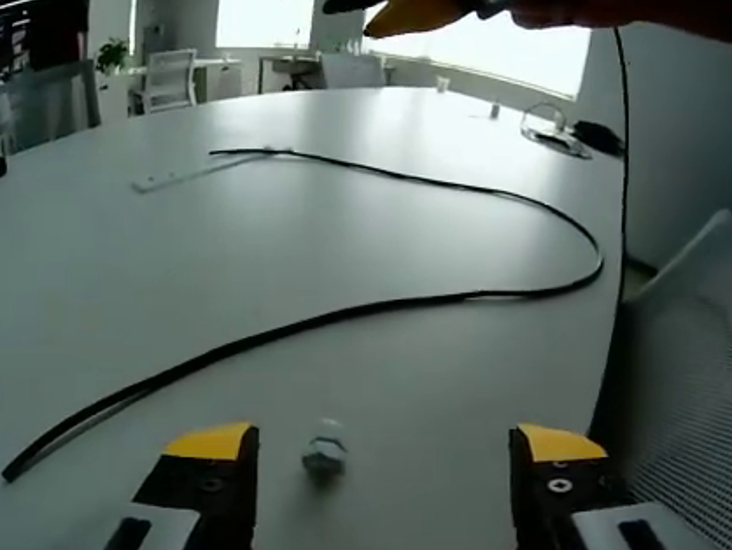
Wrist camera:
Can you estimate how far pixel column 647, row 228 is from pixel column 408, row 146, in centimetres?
211.2 centimetres
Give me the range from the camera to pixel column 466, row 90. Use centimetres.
Roughly 241.0 centimetres.
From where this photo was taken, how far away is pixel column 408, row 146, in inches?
Its depth is about 29.8 inches.
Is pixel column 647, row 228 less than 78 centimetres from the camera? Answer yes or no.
No.
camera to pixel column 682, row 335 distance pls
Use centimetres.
Roughly 24.0 centimetres.
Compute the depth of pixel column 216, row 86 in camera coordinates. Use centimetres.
Close to 321.2 centimetres.
